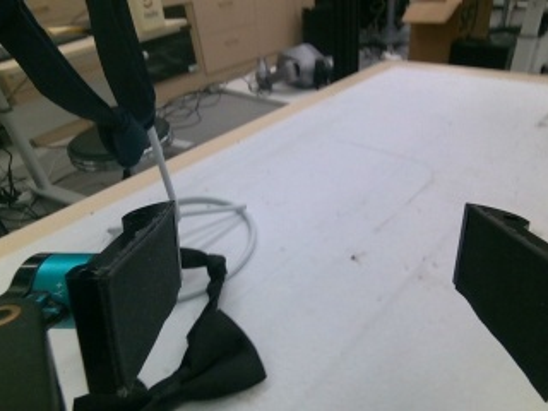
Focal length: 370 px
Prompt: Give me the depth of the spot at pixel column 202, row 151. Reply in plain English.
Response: The scene depth at the spot at pixel column 202, row 151 is 52.5 centimeters.

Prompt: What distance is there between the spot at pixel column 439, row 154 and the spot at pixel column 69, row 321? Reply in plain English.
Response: Measured in 3D, the distance from the spot at pixel column 439, row 154 to the spot at pixel column 69, row 321 is 40.7 centimeters.

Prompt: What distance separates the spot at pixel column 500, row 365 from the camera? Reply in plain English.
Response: In camera coordinates, the spot at pixel column 500, row 365 has a depth of 20.4 centimeters.

